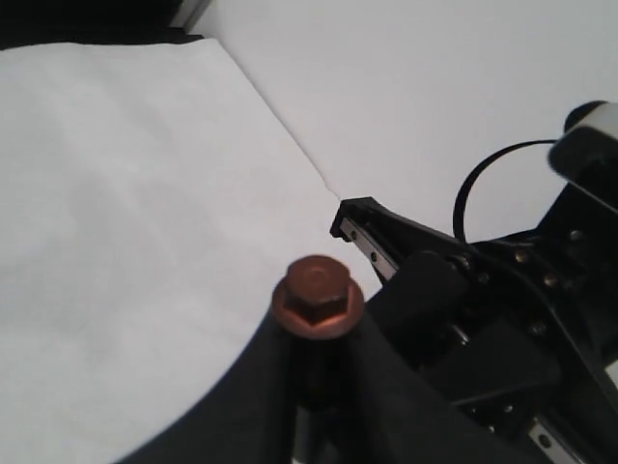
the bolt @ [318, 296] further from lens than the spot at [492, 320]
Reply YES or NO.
NO

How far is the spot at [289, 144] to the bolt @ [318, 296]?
64.8 cm

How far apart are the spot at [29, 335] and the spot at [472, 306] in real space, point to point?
32.5 cm

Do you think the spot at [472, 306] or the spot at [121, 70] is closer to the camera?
the spot at [472, 306]

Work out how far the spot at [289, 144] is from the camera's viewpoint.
72.7 cm

